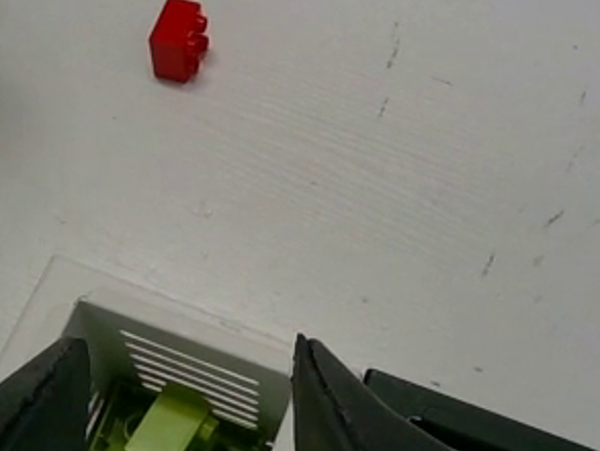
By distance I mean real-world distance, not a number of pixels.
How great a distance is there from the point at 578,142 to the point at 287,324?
189 millimetres

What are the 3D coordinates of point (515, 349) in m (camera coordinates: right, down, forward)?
(0.102, 0.059, 0.390)

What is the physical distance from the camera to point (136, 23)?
467 millimetres

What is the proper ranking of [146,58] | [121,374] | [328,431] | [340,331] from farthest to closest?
[146,58] → [340,331] → [121,374] → [328,431]

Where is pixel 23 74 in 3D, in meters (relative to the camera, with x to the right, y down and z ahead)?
(-0.157, -0.085, 0.447)

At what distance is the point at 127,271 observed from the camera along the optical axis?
396mm

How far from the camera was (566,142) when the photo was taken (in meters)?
0.45

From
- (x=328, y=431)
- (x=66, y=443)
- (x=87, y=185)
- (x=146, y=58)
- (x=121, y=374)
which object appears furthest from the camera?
(x=146, y=58)

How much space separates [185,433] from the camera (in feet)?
0.93

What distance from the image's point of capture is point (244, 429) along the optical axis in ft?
0.99

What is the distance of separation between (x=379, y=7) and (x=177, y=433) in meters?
0.30

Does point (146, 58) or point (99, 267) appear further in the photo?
point (146, 58)

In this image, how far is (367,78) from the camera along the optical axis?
0.46 meters

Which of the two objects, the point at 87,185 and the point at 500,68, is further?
the point at 500,68

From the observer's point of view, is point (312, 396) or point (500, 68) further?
point (500, 68)

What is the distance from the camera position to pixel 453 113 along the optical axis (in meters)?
0.45

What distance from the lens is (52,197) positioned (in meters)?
0.41

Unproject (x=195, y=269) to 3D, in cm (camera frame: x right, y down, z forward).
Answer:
(-5.3, 2.2, 39.9)

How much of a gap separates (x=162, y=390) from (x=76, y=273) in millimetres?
60

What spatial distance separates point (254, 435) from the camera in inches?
11.94

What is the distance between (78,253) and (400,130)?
183 mm

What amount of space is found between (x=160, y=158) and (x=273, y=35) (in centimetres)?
10.3

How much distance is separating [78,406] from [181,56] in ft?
1.05
